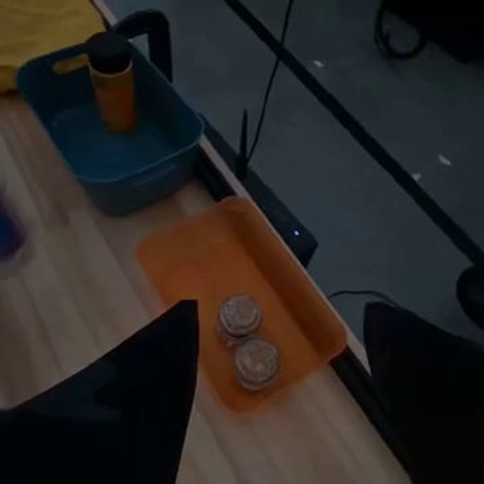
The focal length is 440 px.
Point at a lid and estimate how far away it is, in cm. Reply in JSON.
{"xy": [106, 46], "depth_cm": 47.4}
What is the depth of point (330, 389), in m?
0.43
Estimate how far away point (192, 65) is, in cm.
206.1
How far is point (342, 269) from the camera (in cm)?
157.4
